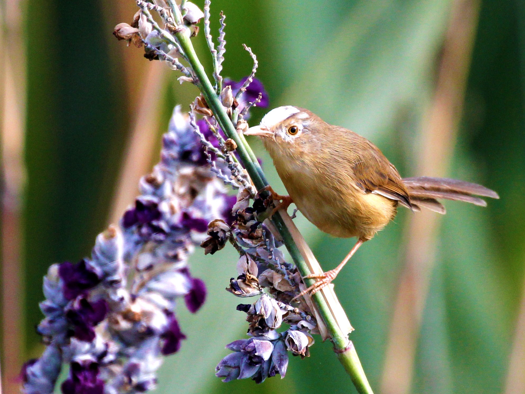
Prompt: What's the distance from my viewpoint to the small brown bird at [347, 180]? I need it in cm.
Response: 36.9cm

